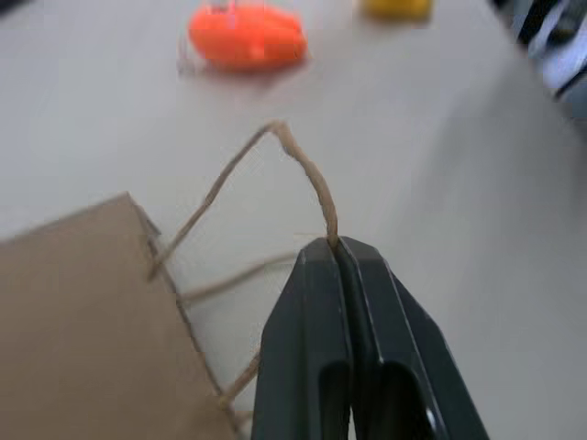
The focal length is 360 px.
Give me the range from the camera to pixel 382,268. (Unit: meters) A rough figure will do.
0.07
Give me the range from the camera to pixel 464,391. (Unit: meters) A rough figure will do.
0.06
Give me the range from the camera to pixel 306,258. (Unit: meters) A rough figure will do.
0.08
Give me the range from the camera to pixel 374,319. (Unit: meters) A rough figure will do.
0.06
